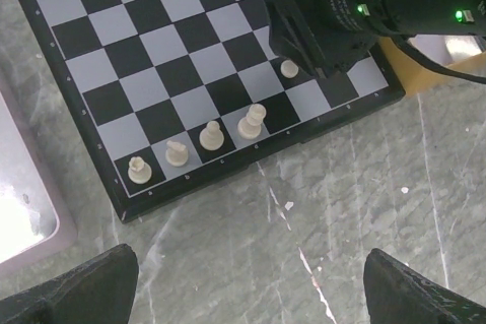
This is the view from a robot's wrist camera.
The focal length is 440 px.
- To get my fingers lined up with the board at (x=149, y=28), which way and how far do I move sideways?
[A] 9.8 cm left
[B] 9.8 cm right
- A
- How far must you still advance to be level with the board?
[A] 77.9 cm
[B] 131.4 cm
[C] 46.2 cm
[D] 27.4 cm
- D
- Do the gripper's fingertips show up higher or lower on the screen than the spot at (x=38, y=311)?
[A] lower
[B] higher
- B
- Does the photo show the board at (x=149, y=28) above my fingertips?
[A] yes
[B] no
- A
